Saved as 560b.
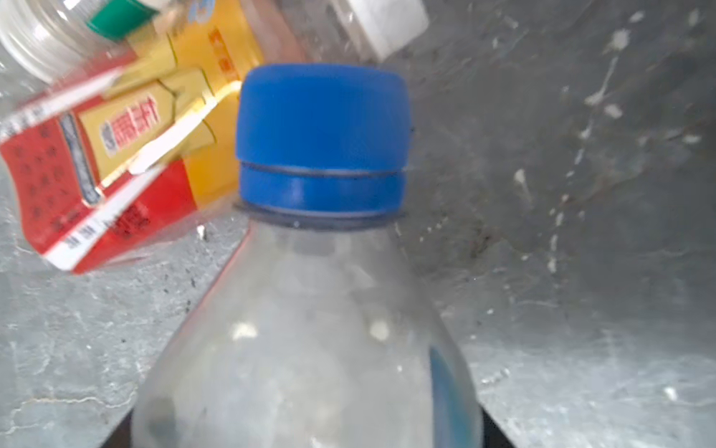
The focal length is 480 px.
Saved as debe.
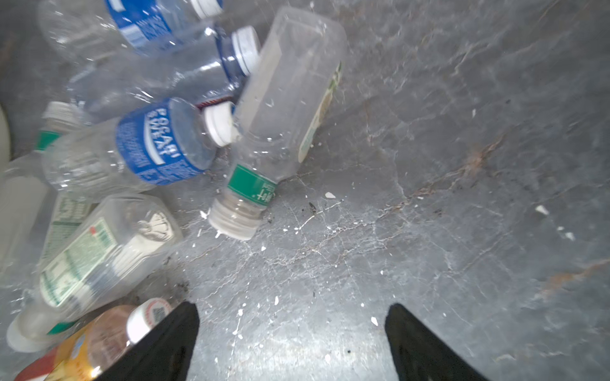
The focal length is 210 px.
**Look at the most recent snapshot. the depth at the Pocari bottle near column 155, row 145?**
approx. 16.0 centimetres

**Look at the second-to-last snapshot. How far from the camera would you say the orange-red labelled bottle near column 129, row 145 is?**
approx. 12.5 centimetres

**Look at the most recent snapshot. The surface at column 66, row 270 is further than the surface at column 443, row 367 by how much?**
approx. 10.6 centimetres

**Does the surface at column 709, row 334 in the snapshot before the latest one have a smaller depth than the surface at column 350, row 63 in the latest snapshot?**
yes

